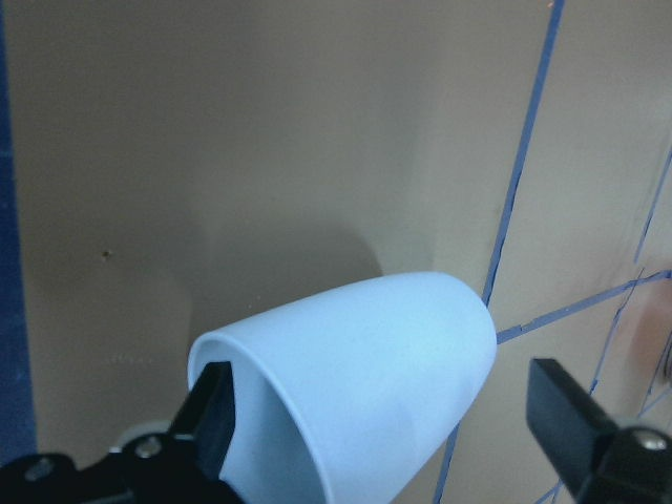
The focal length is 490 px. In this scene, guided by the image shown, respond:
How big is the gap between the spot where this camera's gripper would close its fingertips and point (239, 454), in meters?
0.061

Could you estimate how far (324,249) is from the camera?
0.202 m

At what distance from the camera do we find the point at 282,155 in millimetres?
174

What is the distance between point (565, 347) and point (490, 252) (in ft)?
0.595

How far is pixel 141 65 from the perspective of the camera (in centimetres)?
13.5

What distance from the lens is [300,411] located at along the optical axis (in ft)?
0.421

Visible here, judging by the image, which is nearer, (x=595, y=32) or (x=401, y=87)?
(x=401, y=87)

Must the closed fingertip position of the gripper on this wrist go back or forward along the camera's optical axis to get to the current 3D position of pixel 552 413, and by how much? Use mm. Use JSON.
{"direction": "back", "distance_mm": 33}

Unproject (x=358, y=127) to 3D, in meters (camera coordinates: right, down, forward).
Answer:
(0.005, -0.048, 0.192)

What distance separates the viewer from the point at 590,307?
419mm

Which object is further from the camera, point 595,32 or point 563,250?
point 563,250

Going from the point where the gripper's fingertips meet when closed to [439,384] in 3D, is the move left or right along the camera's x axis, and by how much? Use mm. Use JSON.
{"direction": "right", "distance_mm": 20}

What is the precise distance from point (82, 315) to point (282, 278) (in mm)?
71

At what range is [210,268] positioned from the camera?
17.0cm

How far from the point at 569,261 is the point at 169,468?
0.334 meters

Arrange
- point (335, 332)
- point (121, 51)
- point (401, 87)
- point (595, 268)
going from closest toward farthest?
point (121, 51) → point (335, 332) → point (401, 87) → point (595, 268)

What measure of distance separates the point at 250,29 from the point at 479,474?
0.363 meters

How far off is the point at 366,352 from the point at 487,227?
0.488 feet

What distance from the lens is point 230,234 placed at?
171 mm

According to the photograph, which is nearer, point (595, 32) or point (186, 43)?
point (186, 43)

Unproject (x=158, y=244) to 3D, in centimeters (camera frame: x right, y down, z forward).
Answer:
(-5.9, -0.2, 15.5)

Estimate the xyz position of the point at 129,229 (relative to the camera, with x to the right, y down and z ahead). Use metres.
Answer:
(-0.065, -0.006, 0.148)

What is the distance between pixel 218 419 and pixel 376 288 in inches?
2.97

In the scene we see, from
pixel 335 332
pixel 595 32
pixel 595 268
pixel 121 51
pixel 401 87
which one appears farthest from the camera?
pixel 595 268

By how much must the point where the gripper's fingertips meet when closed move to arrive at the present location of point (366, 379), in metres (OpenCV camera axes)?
(-0.005, 0.000, -0.013)

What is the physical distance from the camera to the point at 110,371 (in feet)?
0.522

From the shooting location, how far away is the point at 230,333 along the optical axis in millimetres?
145
